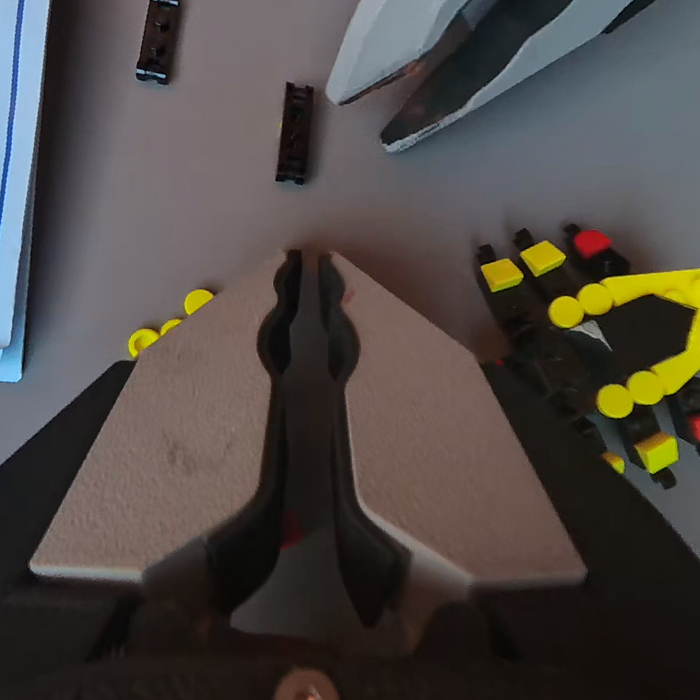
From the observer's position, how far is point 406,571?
0.233ft

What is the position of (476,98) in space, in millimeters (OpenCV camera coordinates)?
(33, -67, 148)

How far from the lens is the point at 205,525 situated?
0.229ft

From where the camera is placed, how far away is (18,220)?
4.83 inches

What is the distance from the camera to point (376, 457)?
0.264ft

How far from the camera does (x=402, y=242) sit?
0.539 feet

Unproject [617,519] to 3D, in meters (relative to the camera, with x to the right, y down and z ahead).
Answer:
(0.032, 0.020, 0.075)

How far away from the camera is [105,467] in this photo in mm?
76

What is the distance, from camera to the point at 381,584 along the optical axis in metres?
0.07

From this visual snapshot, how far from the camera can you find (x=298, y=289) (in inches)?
5.67

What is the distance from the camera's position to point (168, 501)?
0.238 feet

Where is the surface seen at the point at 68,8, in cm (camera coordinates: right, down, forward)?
(-7.9, -9.5, 14.7)
